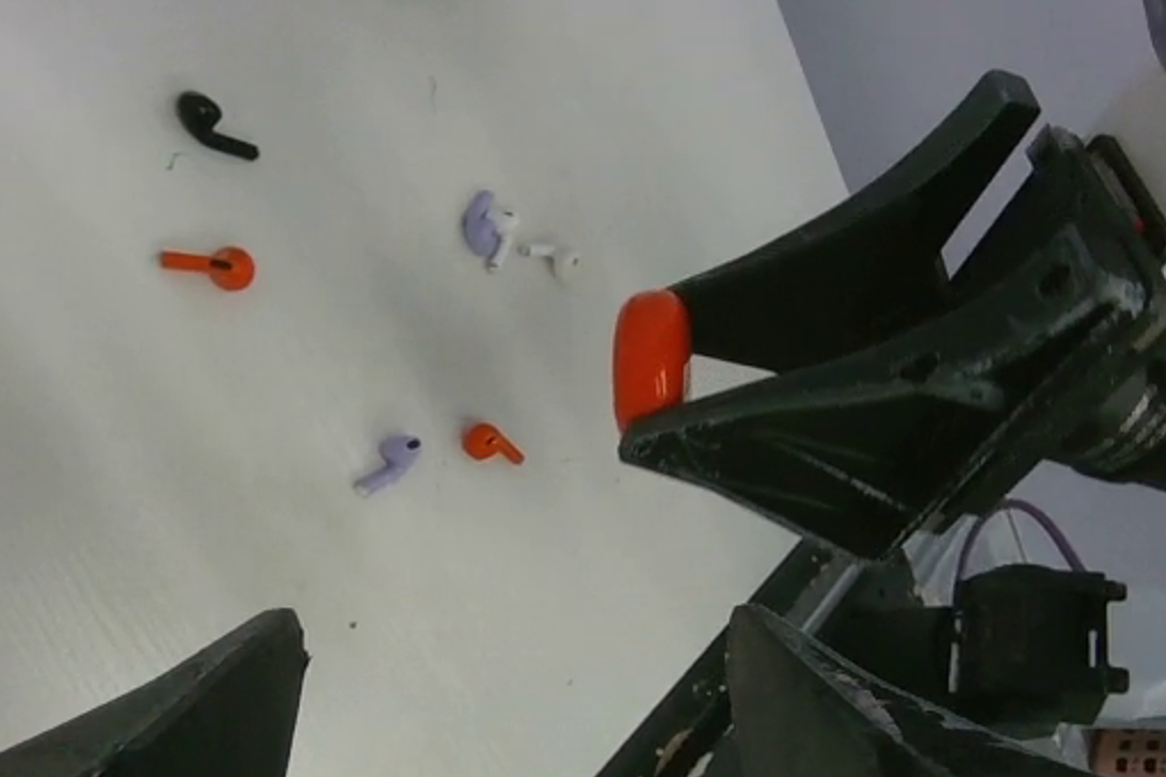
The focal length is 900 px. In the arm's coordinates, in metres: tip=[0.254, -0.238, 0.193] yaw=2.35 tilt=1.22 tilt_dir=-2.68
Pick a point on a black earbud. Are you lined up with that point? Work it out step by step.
Black earbud: at (197, 110)
Going straight down, the gripper lands at: (145, 670)
Gap right in the image ≈ -0.004 m
Gap up in the image ≈ 0.195 m
Image right, in the arm's axes = (cos(yaw), sin(yaw)) = (cos(2.35), sin(2.35)) = (-0.703, 0.711)
Image up, in the arm's axes = (-sin(yaw), cos(yaw)) = (-0.711, -0.703)
Move = gap right × image right + gap up × image up = -0.004 × (-0.703, 0.711) + 0.195 × (-0.711, -0.703) = (-0.136, -0.140) m
Target = tip + move = (0.254, -0.238) + (-0.136, -0.140) = (0.118, -0.378) m
Distance to move = √((-0.136)² + (-0.140)²) = 0.195 m
Lined up (within 0.02 m)? 0.195 ≥ 0.02, so no
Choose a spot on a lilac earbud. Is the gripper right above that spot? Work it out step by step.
Lilac earbud: at (401, 449)
Going straight down, the gripper lands at: (145, 670)
Gap right in the image ≈ 0.086 m
Gap up in the image ≈ 0.088 m
Image right, in the arm's axes = (cos(yaw), sin(yaw)) = (cos(2.35), sin(2.35)) = (-0.703, 0.711)
Image up, in the arm's axes = (-sin(yaw), cos(yaw)) = (-0.711, -0.703)
Move = gap right × image right + gap up × image up = 0.086 × (-0.703, 0.711) + 0.088 × (-0.711, -0.703) = (-0.123, -0.001) m
Target = tip + move = (0.254, -0.238) + (-0.123, -0.001) = (0.131, -0.239) m
Distance to move = √((-0.123)² + (-0.001)²) = 0.123 m
Lined up (within 0.02 m)? 0.123 ≥ 0.02, so no
